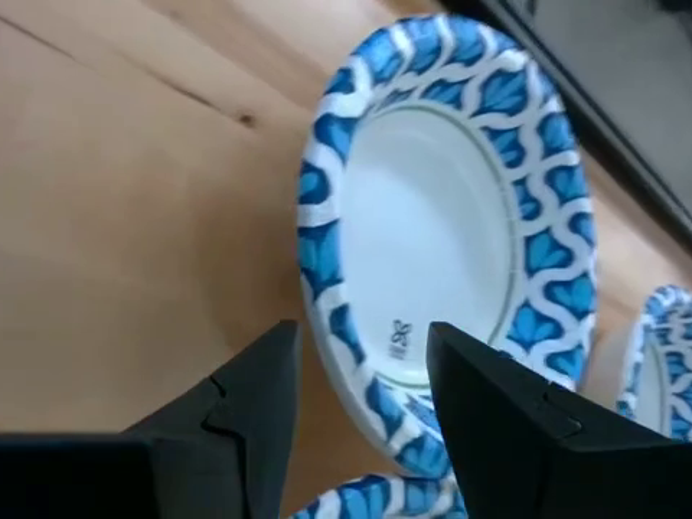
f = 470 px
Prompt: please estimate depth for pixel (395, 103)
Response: I'd say 0.202 m.

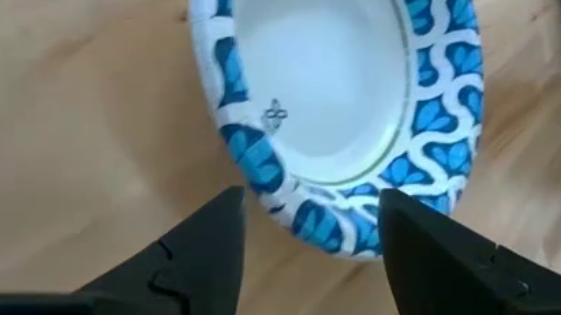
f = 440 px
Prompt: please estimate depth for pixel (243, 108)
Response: I'd say 0.137 m.

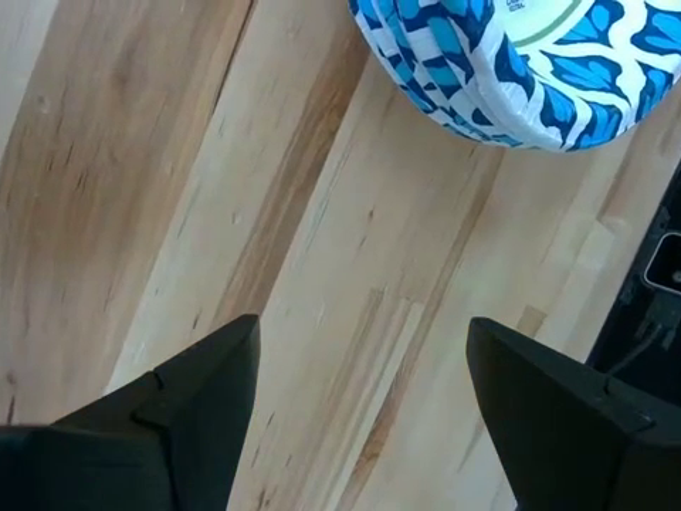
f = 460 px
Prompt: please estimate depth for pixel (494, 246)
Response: I'd say 0.243 m.

